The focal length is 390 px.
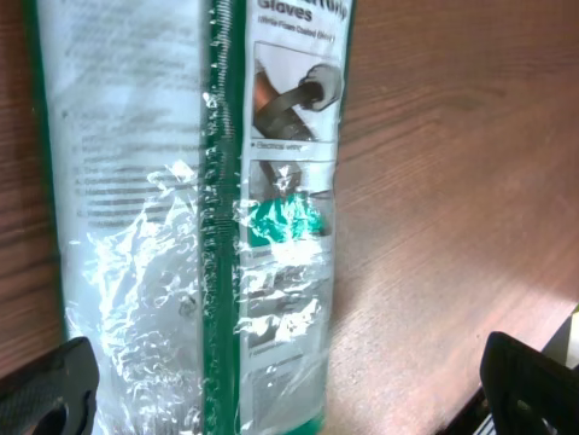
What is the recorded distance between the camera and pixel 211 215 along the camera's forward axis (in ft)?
0.544

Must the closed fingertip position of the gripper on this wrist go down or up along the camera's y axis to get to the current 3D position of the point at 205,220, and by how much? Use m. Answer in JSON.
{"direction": "up", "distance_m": 0.033}

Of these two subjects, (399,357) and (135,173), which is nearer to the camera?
(135,173)

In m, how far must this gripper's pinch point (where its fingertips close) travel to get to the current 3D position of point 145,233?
0.084

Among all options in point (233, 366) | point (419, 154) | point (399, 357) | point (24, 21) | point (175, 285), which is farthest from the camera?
point (399, 357)

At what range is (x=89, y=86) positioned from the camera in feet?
0.430

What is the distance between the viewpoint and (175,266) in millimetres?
162

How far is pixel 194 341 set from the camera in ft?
0.570

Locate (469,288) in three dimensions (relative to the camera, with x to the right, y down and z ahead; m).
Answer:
(0.164, 0.064, 0.354)

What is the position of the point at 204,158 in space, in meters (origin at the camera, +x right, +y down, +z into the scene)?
(-0.035, -0.024, 0.159)

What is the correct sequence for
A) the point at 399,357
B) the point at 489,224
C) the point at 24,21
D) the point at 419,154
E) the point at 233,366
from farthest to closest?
the point at 489,224 > the point at 399,357 > the point at 419,154 > the point at 233,366 > the point at 24,21

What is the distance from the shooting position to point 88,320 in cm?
15.0

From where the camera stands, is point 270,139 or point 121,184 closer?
point 121,184

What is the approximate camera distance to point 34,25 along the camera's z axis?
12.3 cm

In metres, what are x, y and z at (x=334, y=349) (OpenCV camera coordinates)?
(0.029, 0.085, 0.253)

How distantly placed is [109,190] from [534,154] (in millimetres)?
397

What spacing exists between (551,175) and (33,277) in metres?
0.479

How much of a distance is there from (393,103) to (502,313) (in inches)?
11.65

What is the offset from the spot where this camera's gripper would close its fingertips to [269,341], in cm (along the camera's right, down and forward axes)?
(-1.0, 2.9, 10.3)

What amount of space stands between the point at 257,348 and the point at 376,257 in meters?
0.107

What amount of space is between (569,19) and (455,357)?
34.3cm

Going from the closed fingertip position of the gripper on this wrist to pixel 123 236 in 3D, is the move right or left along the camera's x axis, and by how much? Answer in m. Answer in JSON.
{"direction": "left", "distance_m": 0.062}

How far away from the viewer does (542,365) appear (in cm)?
7.7

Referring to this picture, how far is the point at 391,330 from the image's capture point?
28.9 centimetres

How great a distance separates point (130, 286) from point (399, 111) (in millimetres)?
186

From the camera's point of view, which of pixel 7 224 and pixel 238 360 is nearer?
pixel 7 224

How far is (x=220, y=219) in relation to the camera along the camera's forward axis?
16.8 cm
